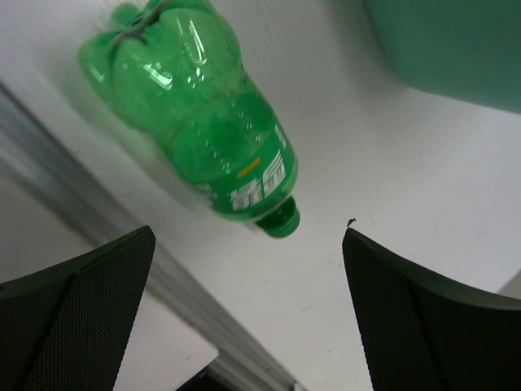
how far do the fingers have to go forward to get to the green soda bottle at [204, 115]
2.9 cm
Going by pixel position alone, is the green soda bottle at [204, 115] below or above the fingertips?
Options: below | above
above
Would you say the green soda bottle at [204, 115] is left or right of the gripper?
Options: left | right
left
